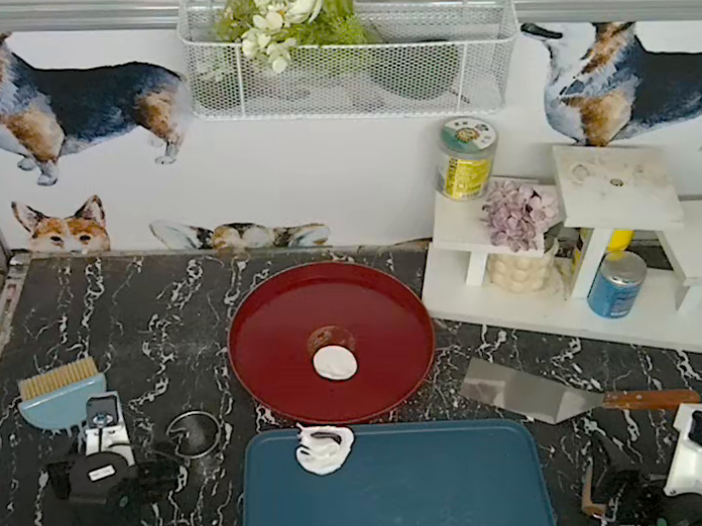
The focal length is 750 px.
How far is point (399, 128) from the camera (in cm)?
110.0
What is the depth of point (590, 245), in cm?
107.5
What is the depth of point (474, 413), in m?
1.039
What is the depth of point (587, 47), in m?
1.017
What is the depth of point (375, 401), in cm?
101.8
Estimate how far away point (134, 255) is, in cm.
125.1
